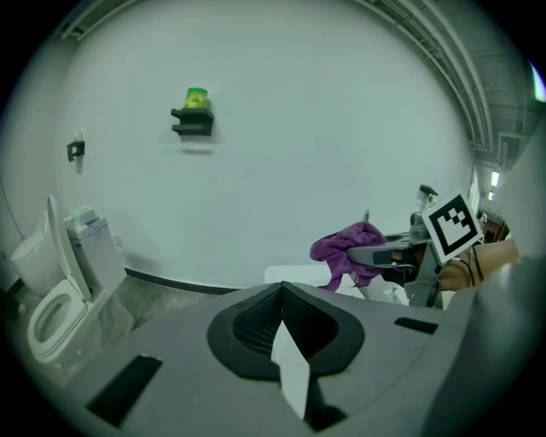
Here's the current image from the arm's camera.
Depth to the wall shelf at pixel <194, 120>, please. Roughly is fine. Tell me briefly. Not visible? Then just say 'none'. I'd say 438 mm.
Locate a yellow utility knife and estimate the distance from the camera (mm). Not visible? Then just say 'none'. none
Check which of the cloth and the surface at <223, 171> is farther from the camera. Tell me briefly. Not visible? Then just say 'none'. The surface at <223, 171> sits farther back.
